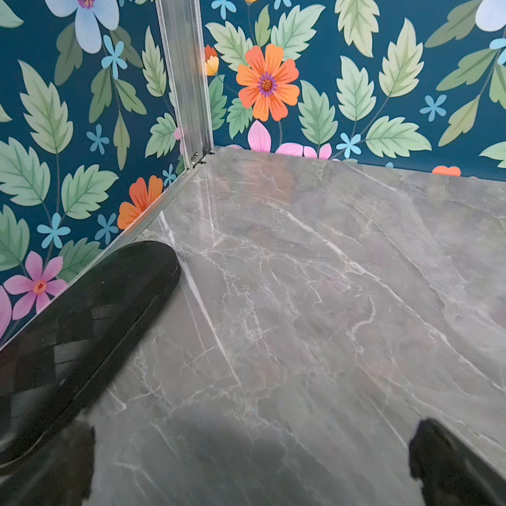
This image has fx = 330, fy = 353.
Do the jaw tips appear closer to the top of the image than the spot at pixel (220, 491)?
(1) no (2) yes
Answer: 2
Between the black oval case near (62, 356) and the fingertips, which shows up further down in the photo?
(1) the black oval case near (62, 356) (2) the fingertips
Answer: 2
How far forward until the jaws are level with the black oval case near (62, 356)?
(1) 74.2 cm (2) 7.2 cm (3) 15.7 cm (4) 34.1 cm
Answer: 2
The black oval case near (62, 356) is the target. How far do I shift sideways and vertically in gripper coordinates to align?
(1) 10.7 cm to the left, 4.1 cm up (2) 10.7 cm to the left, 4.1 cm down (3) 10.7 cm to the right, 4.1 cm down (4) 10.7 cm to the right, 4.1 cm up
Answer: 2
